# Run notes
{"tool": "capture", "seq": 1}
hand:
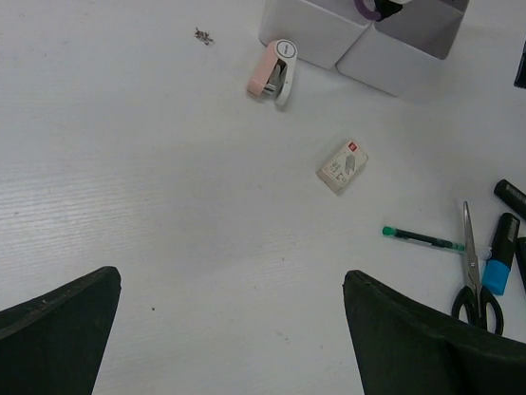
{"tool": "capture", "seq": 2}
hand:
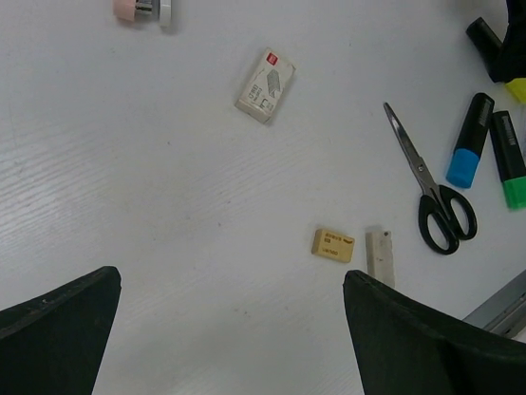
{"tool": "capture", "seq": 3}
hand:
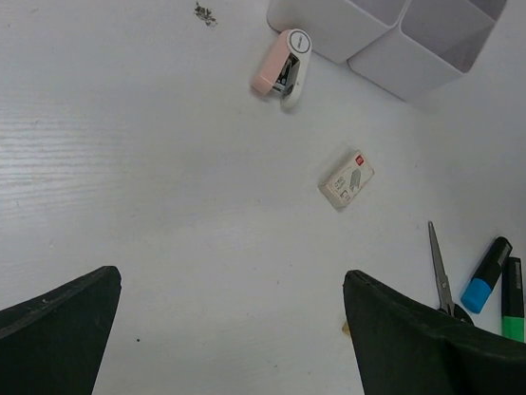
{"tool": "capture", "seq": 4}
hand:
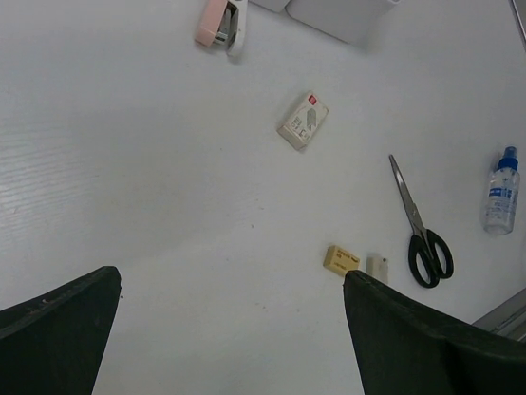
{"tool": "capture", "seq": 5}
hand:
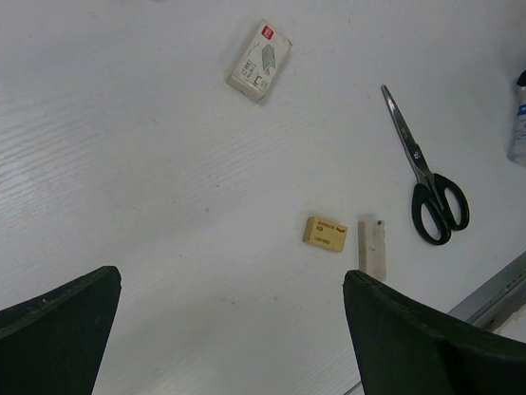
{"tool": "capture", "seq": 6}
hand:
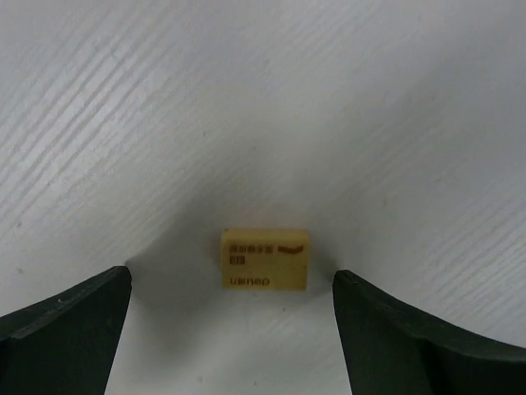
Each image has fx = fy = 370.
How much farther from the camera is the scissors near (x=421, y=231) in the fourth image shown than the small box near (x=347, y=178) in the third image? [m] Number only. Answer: 0.071
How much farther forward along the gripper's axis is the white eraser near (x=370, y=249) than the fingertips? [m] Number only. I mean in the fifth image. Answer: 0.108
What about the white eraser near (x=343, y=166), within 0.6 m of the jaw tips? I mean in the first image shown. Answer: yes
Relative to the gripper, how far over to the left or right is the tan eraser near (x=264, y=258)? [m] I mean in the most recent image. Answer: 0.013 right
